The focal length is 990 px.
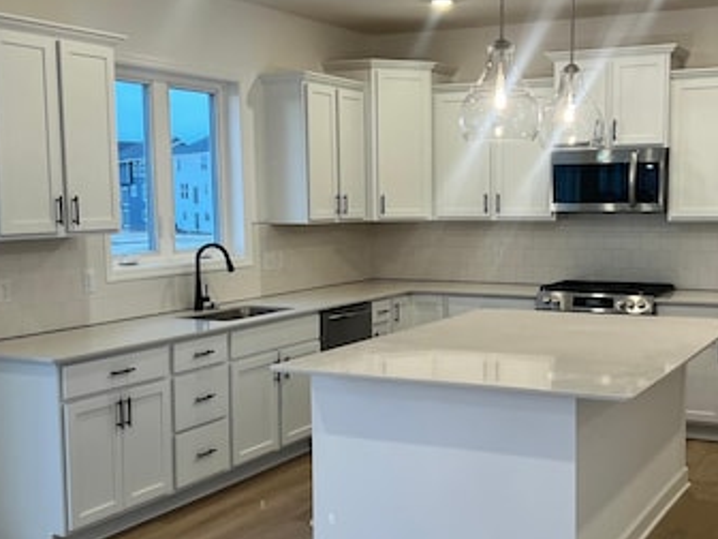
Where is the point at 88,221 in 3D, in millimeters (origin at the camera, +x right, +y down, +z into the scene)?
(-1231, -217, 4610)

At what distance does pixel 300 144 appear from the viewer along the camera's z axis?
20.3 feet

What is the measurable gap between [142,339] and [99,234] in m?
0.66

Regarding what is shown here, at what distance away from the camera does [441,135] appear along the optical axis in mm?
6958

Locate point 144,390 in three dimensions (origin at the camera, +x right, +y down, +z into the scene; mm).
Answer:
(-963, 546, 4503)

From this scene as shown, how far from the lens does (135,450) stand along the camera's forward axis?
4465 millimetres

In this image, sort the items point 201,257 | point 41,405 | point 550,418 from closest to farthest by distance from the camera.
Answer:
1. point 550,418
2. point 41,405
3. point 201,257

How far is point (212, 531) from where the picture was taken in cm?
449

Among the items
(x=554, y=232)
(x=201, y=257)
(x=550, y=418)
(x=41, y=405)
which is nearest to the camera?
(x=550, y=418)

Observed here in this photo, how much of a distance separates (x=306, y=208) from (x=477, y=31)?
2006 mm

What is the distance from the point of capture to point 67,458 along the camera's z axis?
13.5 feet

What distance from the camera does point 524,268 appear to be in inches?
278

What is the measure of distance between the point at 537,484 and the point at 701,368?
2.72m

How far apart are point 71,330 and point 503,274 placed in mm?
3322

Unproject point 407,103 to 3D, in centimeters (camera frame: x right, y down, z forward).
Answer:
(33, -113, 683)

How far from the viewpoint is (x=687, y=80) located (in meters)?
6.03

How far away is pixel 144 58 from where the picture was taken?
5.34 metres

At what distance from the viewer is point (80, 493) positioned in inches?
164

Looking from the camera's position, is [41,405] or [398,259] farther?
[398,259]

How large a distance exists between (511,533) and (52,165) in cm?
252

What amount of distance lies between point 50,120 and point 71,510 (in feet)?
5.46

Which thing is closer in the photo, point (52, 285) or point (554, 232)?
point (52, 285)

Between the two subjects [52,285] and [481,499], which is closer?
[481,499]
